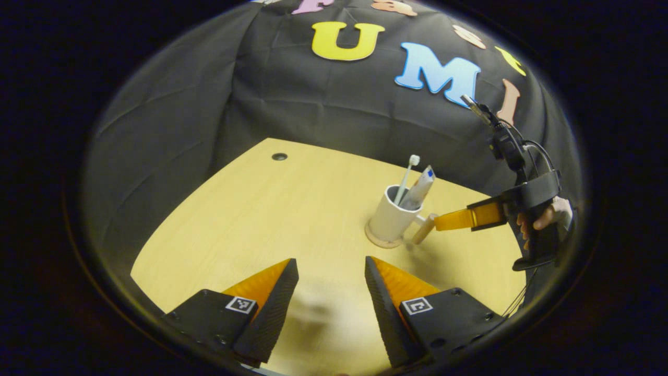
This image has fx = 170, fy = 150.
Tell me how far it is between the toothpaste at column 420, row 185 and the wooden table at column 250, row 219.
13.8 inches
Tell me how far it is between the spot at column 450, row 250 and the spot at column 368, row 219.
10.0 inches
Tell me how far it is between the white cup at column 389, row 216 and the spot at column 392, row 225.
0.9 inches
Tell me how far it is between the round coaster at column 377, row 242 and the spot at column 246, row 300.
12.4 inches
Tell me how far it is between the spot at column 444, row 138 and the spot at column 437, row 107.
7.0 inches
